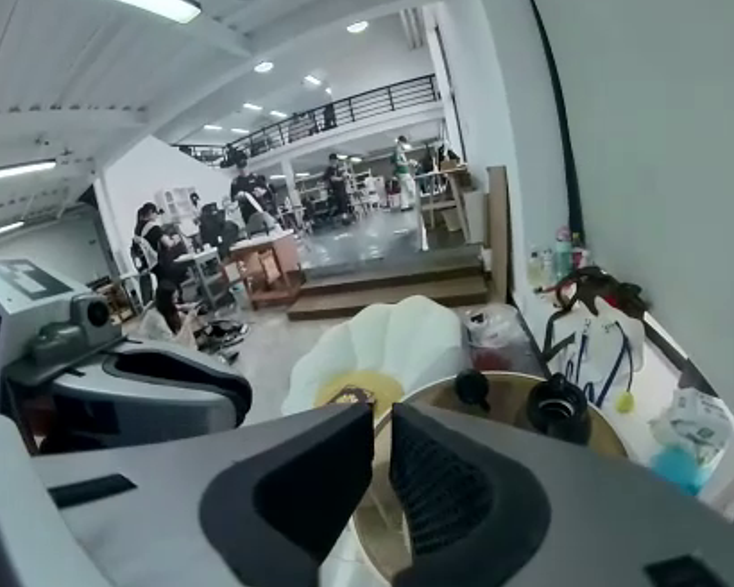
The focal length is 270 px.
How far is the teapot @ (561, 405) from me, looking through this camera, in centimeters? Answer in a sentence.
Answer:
From the lens, the teapot @ (561, 405) is about 37.5 centimeters away.
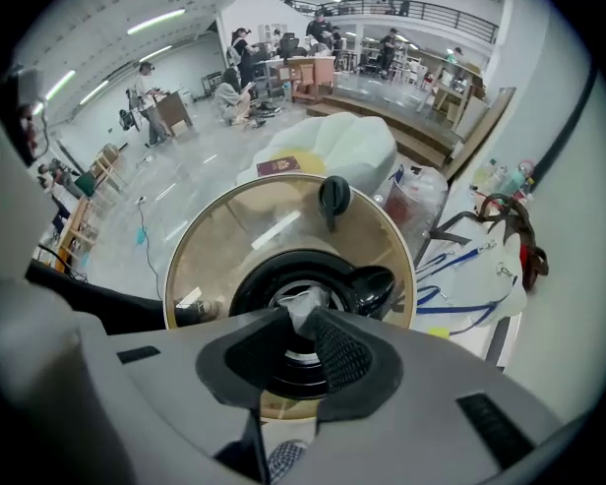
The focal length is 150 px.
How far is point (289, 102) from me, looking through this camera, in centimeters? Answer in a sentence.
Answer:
From the lens, point (289, 102) is about 200.6 centimeters away.
